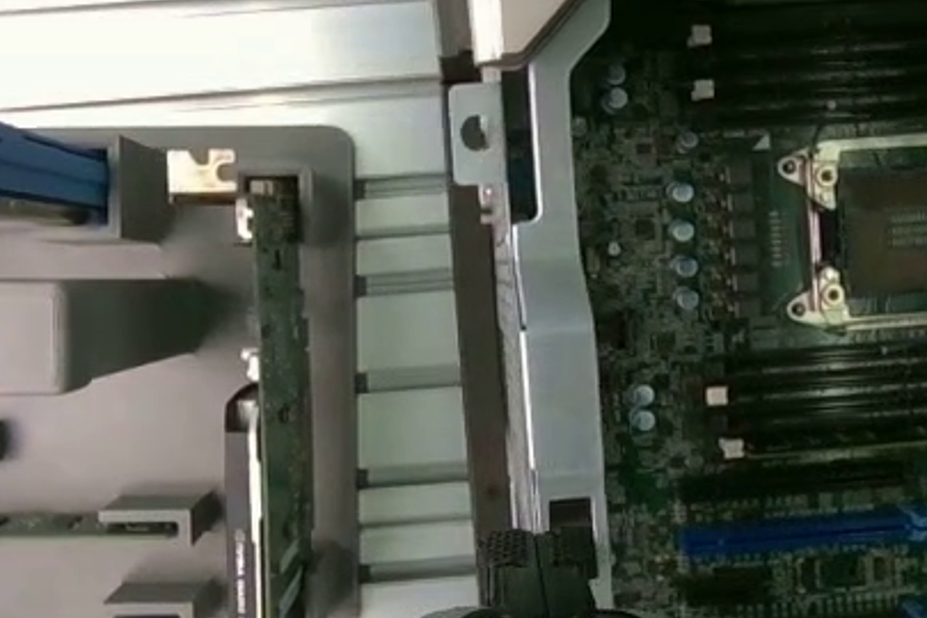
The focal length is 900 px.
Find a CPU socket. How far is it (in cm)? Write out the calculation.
Location: (909, 211)
Edges: (898, 136), (907, 326)
Size in pixels = sqrt((907 - 898)^2 + (326 - 136)^2) = 190 px
True size: about 7.5 cm
Distance from the camera = focal length * true size / size in pixels = 900 * 7.5 / 190 = 35.5 cm
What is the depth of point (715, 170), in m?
0.352
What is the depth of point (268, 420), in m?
0.291
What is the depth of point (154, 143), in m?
0.364
